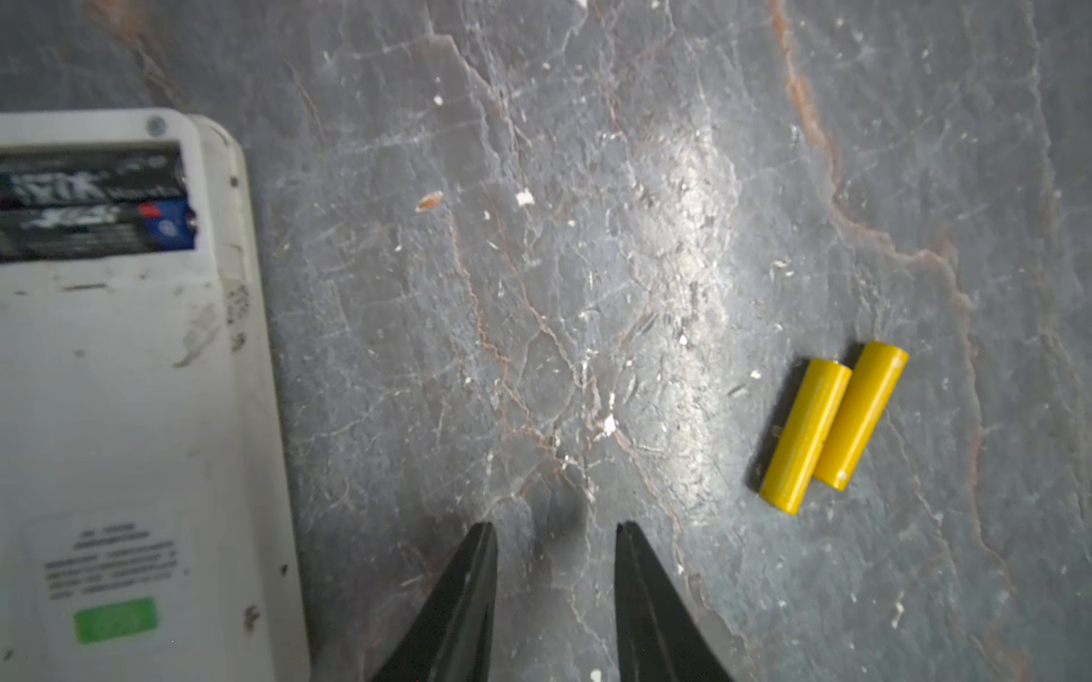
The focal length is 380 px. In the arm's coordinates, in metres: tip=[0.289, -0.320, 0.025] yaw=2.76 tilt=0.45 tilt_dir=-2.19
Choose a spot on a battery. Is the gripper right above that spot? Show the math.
Battery: at (127, 171)
Spot straight below the gripper: (543, 518)
Gap right in the picture ~ -0.090 m
Gap up in the picture ~ 0.082 m
Picture right, in the arm's axes = (cos(yaw), sin(yaw)) = (cos(2.76), sin(2.76)) = (-0.928, 0.372)
Picture up, in the arm's axes = (-sin(yaw), cos(yaw)) = (-0.372, -0.928)
Move = gap right * picture right + gap up * picture up = -0.090 * (-0.928, 0.372) + 0.082 * (-0.372, -0.928) = (0.053, -0.110) m
New position = tip + move = (0.289, -0.320) + (0.053, -0.110) = (0.342, -0.430) m
Length of the move = sqrt(0.053**2 + (-0.110)**2) = 0.122 m
Lined up (within 0.02 m)? 0.122 >= 0.02, so no
